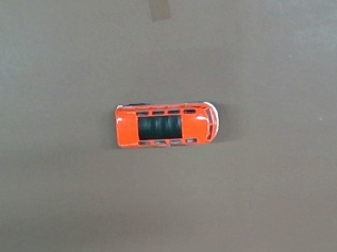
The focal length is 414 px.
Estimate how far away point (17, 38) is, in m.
0.504
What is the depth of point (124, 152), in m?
0.536
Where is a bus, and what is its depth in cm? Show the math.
Location: (166, 124)
Endpoints: (116, 126), (218, 123)
Apparent span = sqrt((218 - 116)**2 + (126 - 123)**2) = 102 px
Physical span ~ 12.1 cm
Distance from the camera = focal length * physical span / apparent span = 414 * 12.1 / 102 = 49.1 cm
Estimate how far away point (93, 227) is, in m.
0.554
